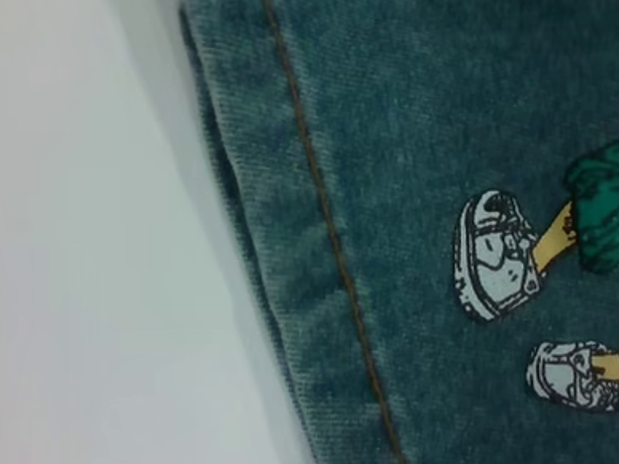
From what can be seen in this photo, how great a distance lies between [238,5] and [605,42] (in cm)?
8.0

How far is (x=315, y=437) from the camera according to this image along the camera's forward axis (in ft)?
0.606

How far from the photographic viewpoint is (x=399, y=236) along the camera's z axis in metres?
0.193

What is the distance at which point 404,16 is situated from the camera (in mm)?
195

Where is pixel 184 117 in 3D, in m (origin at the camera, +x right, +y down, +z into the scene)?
(-0.023, -0.021, 0.181)

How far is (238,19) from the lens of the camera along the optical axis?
0.595 ft

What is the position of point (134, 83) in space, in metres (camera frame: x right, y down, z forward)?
(-0.032, -0.027, 0.179)

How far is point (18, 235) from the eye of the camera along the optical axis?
0.171 m

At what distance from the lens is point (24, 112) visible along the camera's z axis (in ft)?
0.565

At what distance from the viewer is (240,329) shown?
18.2cm

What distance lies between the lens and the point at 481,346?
0.197m

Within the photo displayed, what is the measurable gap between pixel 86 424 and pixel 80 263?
29 millimetres

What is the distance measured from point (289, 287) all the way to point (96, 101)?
1.94 inches

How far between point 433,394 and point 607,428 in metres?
0.041

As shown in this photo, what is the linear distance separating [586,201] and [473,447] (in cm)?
5.7

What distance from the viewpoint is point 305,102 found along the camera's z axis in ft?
0.609

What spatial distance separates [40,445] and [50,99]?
0.200 ft

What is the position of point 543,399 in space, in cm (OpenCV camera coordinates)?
(4.8, 3.5, 20.0)
